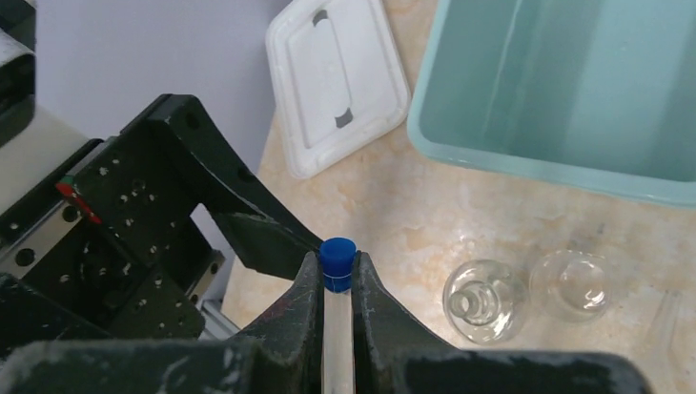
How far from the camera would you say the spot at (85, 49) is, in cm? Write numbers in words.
fifty-two centimetres
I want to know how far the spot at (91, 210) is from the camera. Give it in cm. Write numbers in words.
fifteen centimetres
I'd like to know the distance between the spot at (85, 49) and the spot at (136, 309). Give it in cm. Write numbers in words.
forty-eight centimetres
